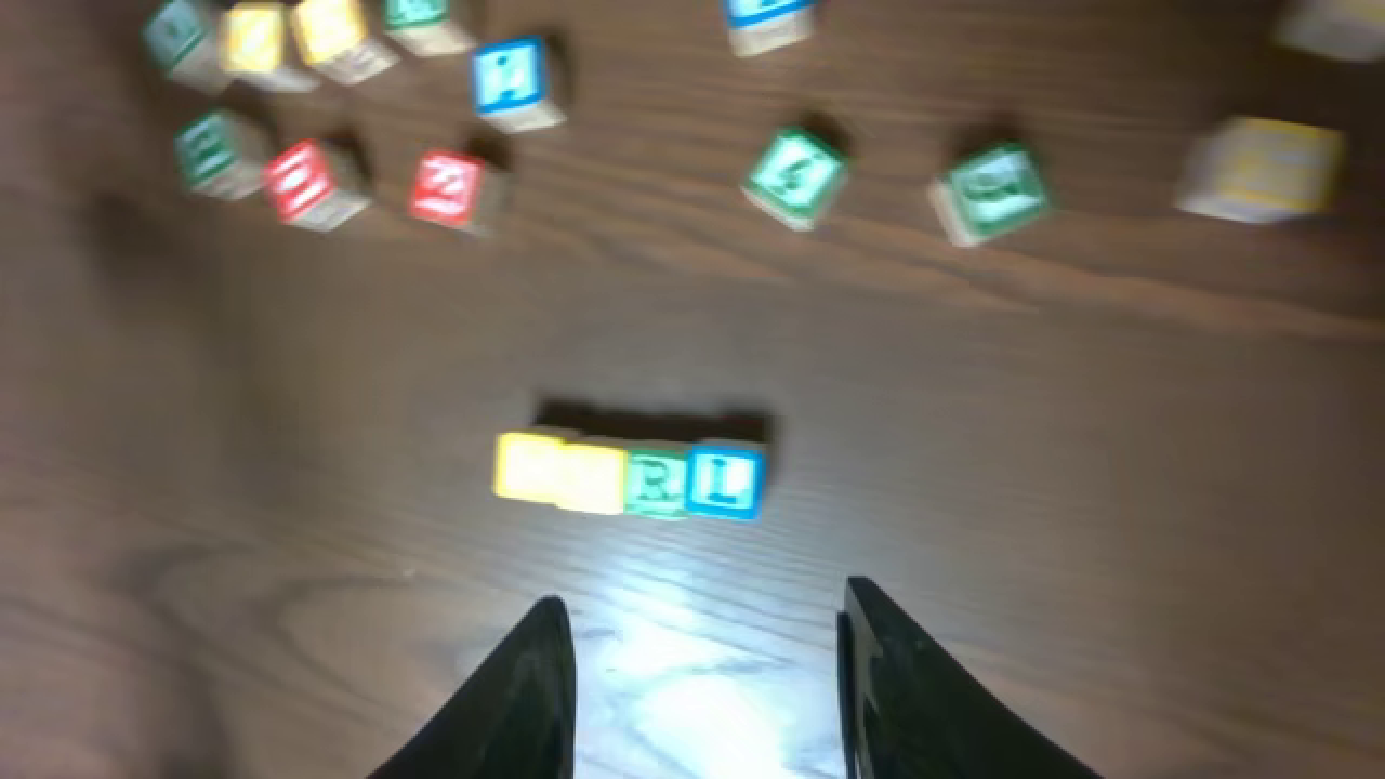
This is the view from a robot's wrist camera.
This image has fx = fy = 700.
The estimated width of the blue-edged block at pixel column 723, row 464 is 3 centimetres.
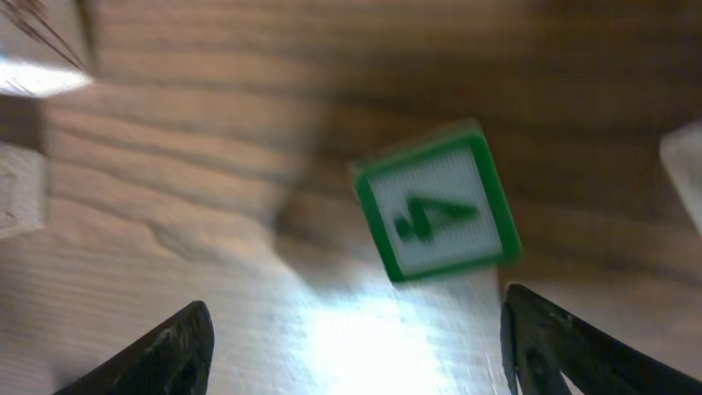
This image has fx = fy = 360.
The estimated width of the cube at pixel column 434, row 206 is 3 centimetres.
